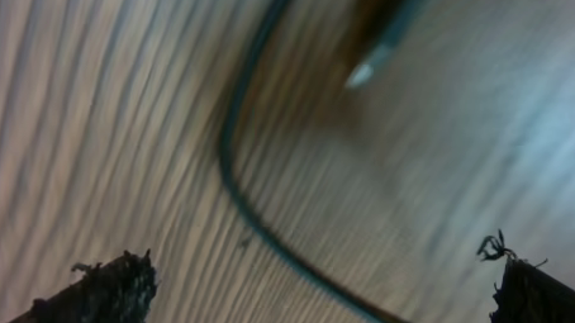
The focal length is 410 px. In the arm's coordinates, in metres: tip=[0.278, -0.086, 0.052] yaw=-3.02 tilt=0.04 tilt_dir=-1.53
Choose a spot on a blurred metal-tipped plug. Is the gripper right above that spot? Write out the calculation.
Blurred metal-tipped plug: at (365, 69)
Where the gripper would land: (329, 162)
Offset right in the image ≈ 0.011 m
Offset up in the image ≈ 0.035 m
Image right, in the arm's axes = (cos(yaw), sin(yaw)) = (cos(-3.02), sin(-3.02)) = (-0.993, -0.121)
Image up, in the arm's axes = (-sin(yaw), cos(yaw)) = (0.121, -0.993)
Move = offset right × image right + offset up × image up = 0.011 × (-0.993, -0.121) + 0.035 × (0.121, -0.993) = (-0.007, -0.036) m
Target = tip + move = (0.278, -0.086) + (-0.007, -0.036) = (0.271, -0.122) m
Distance to move = √((-0.007)² + (-0.036)²) = 0.037 m
Lined up (within 0.02 m)? 0.037 ≥ 0.02, so no
